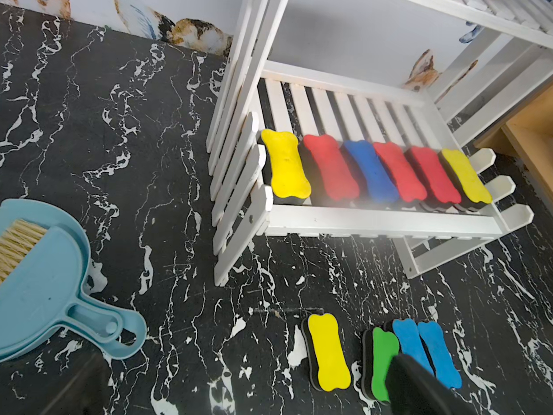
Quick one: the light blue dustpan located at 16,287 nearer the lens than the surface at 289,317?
Yes
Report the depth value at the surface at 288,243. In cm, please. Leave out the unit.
40.6
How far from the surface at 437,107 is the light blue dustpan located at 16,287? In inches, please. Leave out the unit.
20.9
